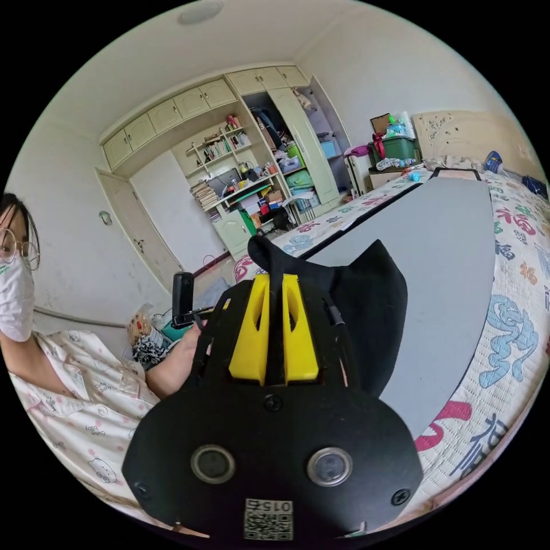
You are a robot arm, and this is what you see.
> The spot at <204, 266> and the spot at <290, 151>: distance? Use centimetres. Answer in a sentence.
The distance from the spot at <204, 266> to the spot at <290, 151> is 330.4 cm.
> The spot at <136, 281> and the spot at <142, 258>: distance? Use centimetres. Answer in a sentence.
The distance from the spot at <136, 281> to the spot at <142, 258> is 54.0 cm.
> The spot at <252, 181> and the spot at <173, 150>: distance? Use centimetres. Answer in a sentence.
The distance from the spot at <252, 181> to the spot at <173, 150> is 214.1 cm.
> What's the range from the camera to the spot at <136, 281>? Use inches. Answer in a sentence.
Measured from the camera, the spot at <136, 281> is 66.9 in away.
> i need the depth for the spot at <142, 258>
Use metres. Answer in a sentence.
In camera coordinates, the spot at <142, 258> has a depth of 2.044 m.
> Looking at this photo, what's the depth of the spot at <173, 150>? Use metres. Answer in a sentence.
The spot at <173, 150> has a depth from the camera of 2.556 m.
